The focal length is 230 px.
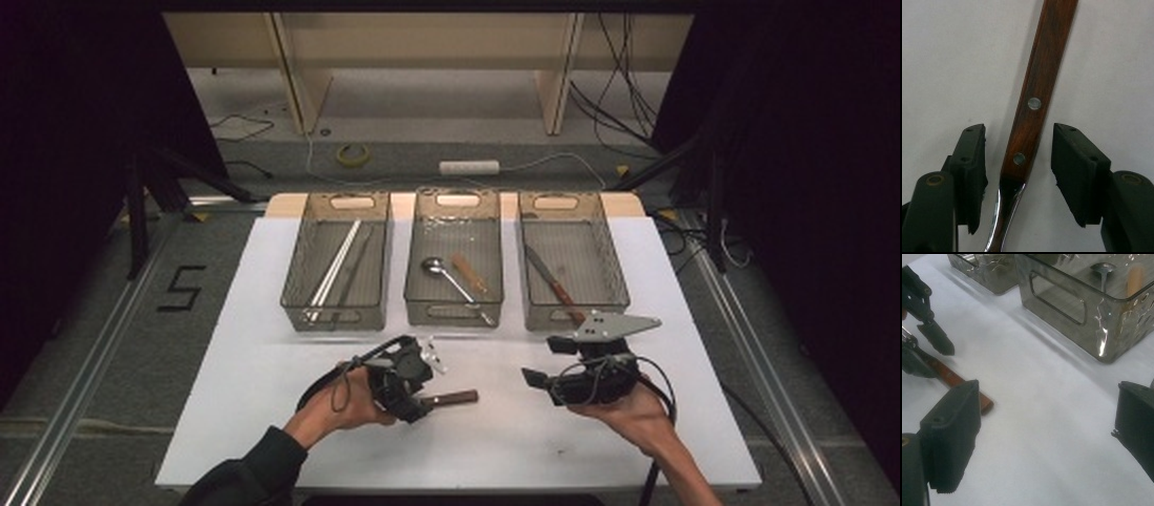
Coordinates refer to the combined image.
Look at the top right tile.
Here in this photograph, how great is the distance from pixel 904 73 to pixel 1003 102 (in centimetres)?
5.4

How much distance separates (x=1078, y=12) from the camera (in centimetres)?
12.3

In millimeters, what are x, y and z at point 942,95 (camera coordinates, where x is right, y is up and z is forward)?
(-44, 16, 114)

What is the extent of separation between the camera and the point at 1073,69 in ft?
0.398

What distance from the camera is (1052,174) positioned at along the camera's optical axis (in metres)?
0.117

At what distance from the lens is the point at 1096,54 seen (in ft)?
0.403

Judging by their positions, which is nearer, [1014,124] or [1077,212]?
[1077,212]

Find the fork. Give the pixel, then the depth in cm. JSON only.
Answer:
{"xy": [1035, 99], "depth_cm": 11.0}

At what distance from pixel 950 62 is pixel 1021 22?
4.3cm

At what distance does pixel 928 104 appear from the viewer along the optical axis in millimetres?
113

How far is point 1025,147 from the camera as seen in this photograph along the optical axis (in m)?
0.107

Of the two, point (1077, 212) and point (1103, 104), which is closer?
point (1077, 212)

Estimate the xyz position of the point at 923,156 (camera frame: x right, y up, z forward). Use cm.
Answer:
(-5.3, -1.6, 11.1)

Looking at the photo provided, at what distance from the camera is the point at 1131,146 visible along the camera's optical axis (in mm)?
122

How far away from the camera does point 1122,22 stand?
4.94 inches

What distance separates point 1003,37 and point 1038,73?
0.029m

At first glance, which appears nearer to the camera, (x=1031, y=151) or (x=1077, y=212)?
(x=1077, y=212)

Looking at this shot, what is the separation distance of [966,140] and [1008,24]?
0.070 meters
